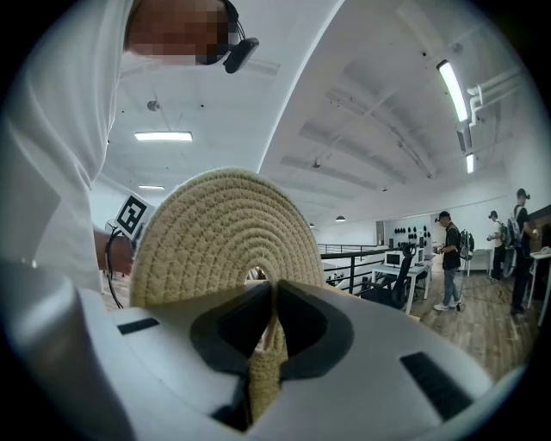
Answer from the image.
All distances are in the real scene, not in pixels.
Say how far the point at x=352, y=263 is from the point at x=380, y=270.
The segment joining the point at x=352, y=263 and the point at x=380, y=270 has a length of 0.51 m.
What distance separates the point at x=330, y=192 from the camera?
From the lens, the point at x=330, y=192 is about 6.06 m away.
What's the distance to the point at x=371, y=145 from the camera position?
As far as I can tell, the point at x=371, y=145 is 2.68 m from the camera.
